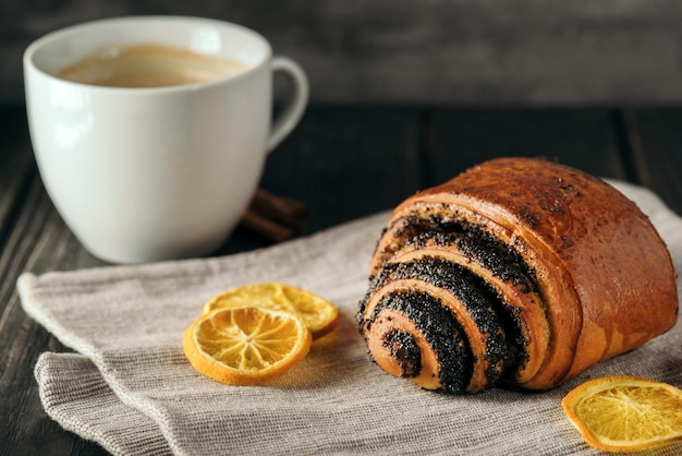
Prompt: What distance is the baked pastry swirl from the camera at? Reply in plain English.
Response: It's roughly 17.9 in from the lens.

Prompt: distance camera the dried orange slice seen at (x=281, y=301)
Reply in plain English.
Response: Somewhere near 20.2 in.

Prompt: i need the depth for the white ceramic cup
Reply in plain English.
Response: Somewhere near 21.1 in.

